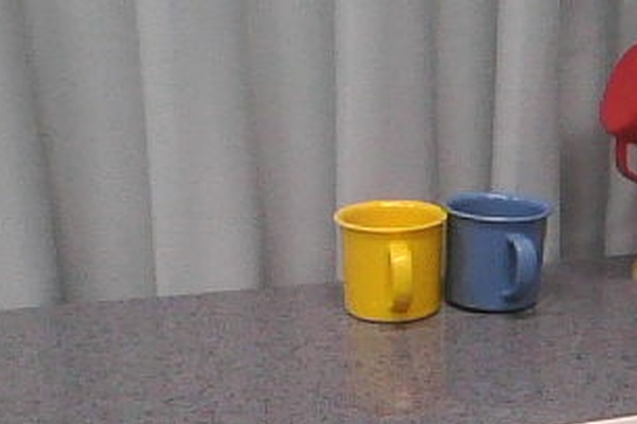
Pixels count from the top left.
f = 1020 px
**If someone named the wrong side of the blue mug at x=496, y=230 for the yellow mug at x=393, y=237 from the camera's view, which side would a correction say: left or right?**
left

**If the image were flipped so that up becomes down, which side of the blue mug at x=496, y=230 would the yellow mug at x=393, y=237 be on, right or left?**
left

